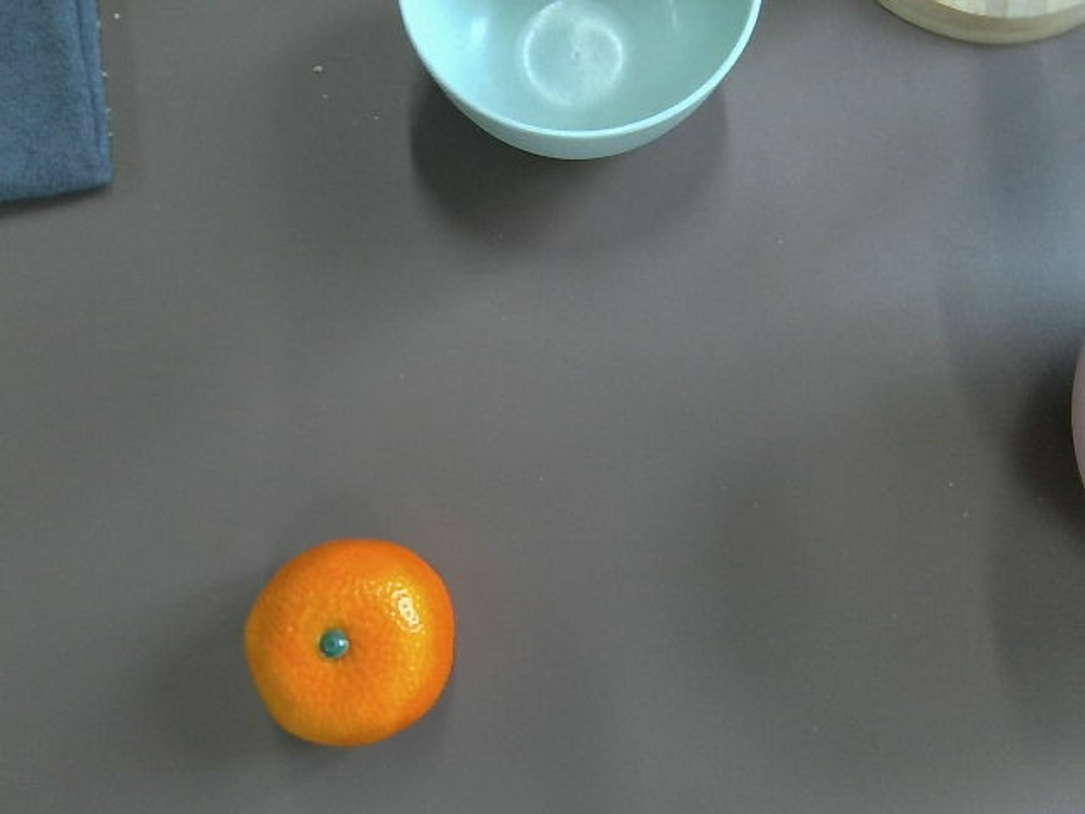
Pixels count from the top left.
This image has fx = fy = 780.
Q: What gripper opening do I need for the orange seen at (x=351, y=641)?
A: About 0.071 m.
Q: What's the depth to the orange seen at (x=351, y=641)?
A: About 0.258 m.
